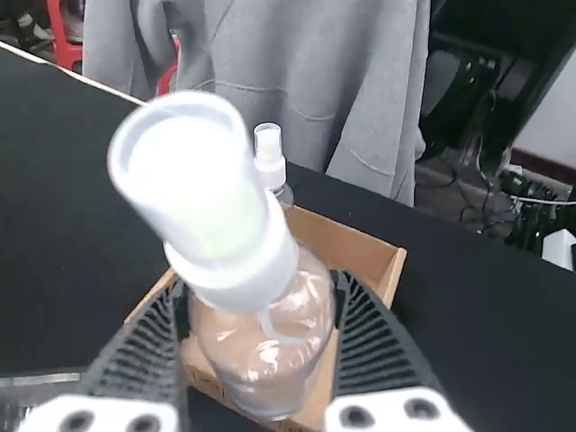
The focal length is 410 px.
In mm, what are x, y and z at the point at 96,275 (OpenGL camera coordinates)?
(-155, -54, -344)

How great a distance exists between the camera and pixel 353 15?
0.497 metres

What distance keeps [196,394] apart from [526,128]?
1.483 metres

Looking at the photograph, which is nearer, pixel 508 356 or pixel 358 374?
pixel 358 374

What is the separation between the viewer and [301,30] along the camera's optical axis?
1.728ft

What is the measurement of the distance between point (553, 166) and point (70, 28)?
78.90 inches

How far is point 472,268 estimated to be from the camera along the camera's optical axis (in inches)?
14.86

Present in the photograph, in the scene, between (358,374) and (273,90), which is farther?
(273,90)

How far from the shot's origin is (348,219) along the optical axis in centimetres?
40.7

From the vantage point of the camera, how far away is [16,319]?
31.5 centimetres

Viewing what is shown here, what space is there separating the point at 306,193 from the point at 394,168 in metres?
0.203

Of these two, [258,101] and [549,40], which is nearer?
[258,101]

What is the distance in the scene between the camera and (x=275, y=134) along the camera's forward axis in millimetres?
269

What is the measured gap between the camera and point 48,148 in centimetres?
43.8

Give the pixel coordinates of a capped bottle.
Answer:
(261, 315)

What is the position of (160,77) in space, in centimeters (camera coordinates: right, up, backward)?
(-20.1, 22.2, -68.1)

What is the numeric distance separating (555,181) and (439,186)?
39.3 centimetres

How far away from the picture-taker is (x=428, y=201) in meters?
1.323
